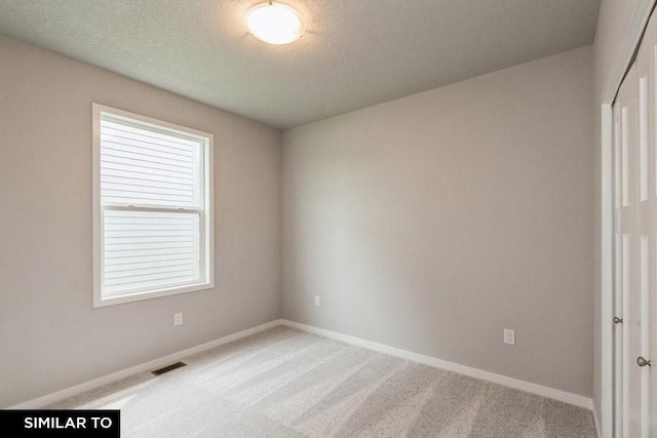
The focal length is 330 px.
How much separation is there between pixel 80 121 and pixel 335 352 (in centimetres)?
298

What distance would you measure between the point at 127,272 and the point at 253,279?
4.49ft

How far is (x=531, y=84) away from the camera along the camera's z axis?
97.7 inches

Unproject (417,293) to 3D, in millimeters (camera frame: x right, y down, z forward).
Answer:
(831, 701, 3072)

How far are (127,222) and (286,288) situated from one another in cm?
201

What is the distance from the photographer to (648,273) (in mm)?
1146

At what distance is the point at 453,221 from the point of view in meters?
2.87

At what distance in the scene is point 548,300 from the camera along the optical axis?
242cm

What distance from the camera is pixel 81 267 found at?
99.7 inches

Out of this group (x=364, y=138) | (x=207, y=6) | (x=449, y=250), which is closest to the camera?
(x=207, y=6)

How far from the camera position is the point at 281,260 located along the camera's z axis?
428 cm

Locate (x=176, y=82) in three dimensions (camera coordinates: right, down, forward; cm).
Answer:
(-133, -119, 287)

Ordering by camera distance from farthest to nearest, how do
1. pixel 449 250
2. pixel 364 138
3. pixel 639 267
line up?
pixel 364 138
pixel 449 250
pixel 639 267

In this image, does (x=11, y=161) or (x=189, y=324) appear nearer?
(x=11, y=161)

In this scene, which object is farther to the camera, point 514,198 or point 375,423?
point 514,198

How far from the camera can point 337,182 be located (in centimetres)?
371

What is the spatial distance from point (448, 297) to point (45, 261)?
10.3 feet

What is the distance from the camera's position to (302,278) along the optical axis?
405 cm

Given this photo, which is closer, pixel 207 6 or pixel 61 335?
pixel 207 6

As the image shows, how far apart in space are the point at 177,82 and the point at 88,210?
1293 mm

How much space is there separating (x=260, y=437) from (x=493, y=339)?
6.26 feet

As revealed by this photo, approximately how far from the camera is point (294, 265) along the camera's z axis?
4141 millimetres

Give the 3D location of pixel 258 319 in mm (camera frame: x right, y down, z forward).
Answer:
(-849, 1214, 3965)
